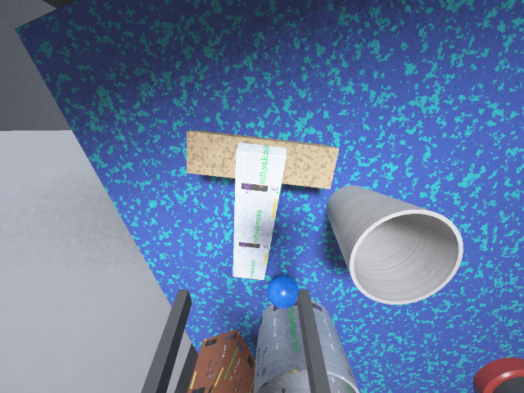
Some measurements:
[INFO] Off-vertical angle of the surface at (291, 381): 3 degrees
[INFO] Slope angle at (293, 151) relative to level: 0 degrees
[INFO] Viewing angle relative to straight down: 18 degrees
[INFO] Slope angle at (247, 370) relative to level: 70 degrees
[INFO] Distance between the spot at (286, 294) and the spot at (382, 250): 119 millimeters
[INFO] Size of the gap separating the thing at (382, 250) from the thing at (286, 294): 83 millimeters
